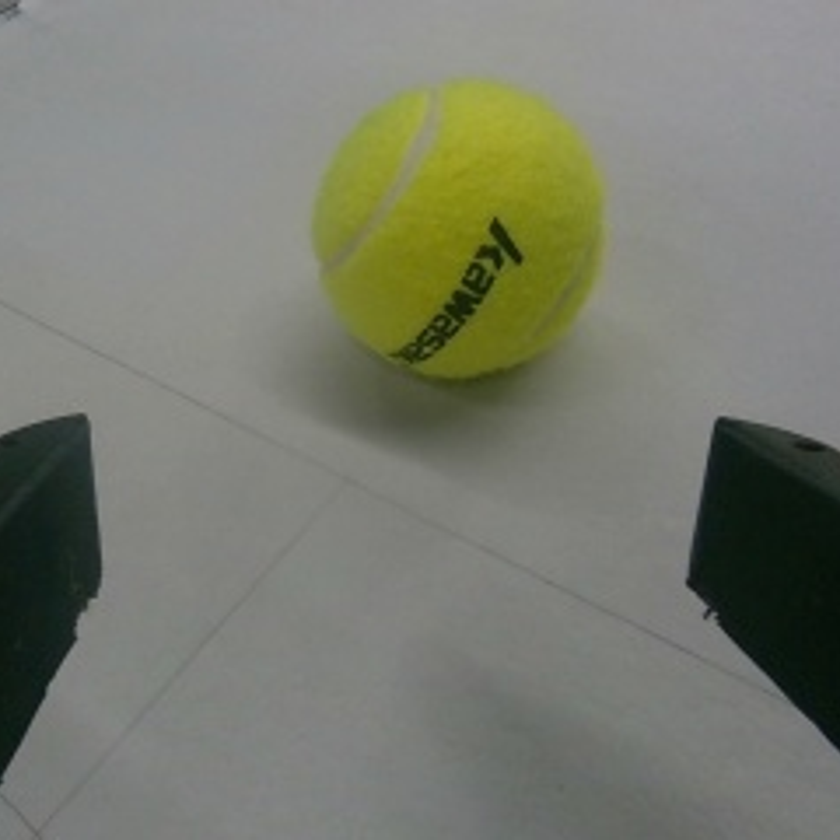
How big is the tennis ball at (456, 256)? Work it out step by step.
Actual size ≈ 6.4 cm
Edge pixels: (456, 82), (456, 376)
Apparent size = 376 − 82 = 294 px
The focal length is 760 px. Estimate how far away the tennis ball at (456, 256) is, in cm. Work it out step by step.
Depth = focal length × actual size ÷ apparent size = 760 × 6.4 ÷ 294 = 16.5 cm
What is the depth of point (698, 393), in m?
0.18
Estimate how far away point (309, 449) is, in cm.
18.6
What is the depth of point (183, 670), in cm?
15.1
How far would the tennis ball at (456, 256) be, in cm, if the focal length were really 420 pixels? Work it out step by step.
Depth = focal length × actual size ÷ apparent size = 420 × 6.4 ÷ 294 = 9.1 cm
